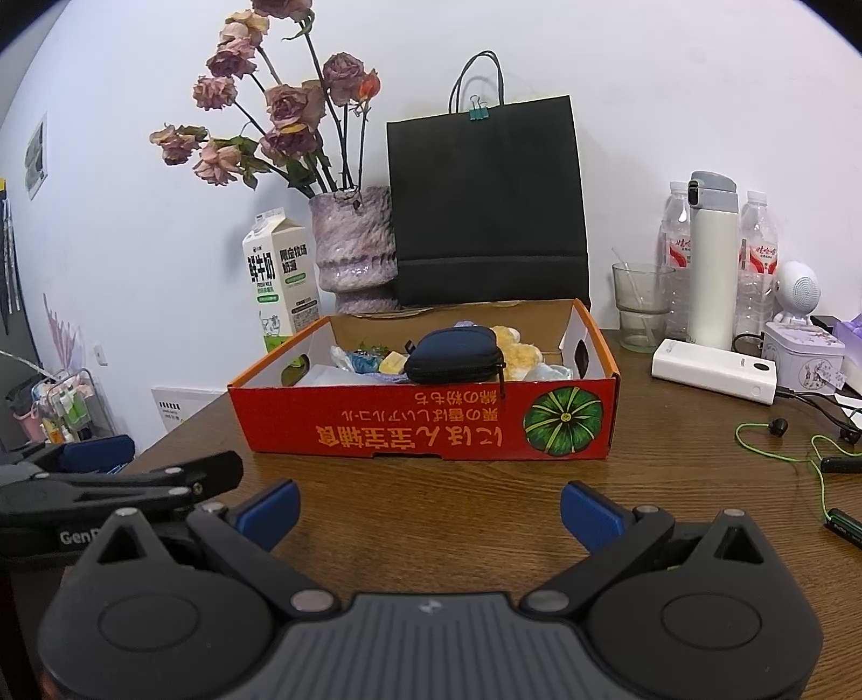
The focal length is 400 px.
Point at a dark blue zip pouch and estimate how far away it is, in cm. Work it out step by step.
Location: (456, 355)
Opposite edges: (411, 349), (505, 362)
Size in pixels = √((505 − 411)² + (362 − 349)²) = 95 px
Physical size ≈ 7.1 cm
Depth = focal length × physical size / size in pixels = 400 × 7.1 / 95 = 29.9 cm
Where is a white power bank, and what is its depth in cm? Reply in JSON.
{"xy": [711, 369], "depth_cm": 34.6}
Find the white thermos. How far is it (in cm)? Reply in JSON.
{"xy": [711, 258], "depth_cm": 35.8}
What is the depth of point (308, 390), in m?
0.307
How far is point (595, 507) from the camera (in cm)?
10.7
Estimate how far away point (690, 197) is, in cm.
34.7
